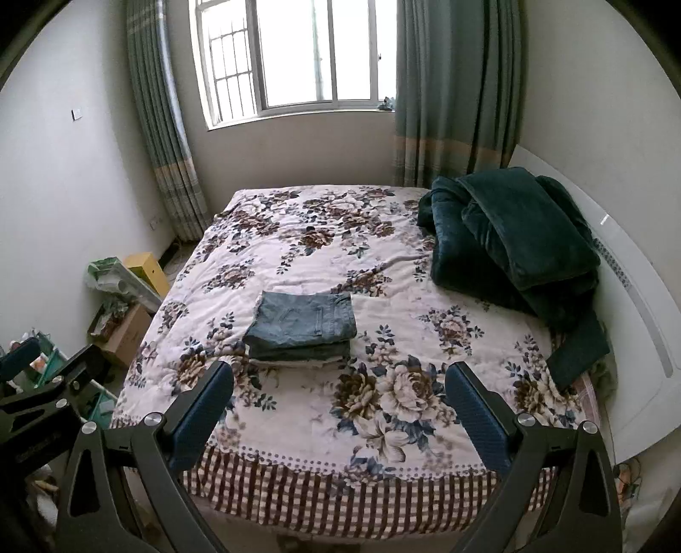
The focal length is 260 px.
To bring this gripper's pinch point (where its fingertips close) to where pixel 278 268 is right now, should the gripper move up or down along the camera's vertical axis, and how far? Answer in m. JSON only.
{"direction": "up", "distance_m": 0.127}

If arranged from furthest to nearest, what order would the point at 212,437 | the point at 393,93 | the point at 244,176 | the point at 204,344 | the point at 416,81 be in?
the point at 244,176
the point at 393,93
the point at 416,81
the point at 204,344
the point at 212,437

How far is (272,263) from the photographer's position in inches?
44.71

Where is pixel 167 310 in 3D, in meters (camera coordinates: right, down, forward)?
(-0.779, 0.096, 1.010)

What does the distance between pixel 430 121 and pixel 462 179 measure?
61.2 centimetres

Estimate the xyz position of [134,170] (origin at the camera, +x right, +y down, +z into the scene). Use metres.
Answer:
(-1.608, -0.934, 1.430)

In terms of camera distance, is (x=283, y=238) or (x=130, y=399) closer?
(x=130, y=399)

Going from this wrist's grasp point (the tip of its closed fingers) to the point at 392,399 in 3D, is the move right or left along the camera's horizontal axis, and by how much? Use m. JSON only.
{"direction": "right", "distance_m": 0.154}

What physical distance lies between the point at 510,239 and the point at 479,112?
3.690 ft

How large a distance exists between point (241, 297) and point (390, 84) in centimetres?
168.5

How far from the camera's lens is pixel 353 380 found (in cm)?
75.2

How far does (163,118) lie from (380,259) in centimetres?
186.5

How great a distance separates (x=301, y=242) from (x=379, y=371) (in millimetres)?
725

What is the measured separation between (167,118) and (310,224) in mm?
1434

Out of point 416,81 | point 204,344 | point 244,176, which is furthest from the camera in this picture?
point 244,176

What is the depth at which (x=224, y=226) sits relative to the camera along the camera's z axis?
1.400 metres

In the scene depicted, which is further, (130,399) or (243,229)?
(243,229)

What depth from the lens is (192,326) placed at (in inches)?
35.91

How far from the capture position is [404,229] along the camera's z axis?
4.154 feet

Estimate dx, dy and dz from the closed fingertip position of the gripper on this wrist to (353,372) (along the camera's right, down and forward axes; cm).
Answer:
(4.3, 21.7, 64.1)

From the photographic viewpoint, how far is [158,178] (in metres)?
1.657

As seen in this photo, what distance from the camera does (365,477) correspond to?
544 millimetres

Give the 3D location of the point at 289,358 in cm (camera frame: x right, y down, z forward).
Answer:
(-14.9, 20.9, 76.1)

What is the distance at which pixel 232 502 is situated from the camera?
1.565 feet

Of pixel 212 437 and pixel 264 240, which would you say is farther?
pixel 264 240

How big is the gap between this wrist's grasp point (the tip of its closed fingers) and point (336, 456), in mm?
612

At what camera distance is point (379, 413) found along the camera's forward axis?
2.213 ft
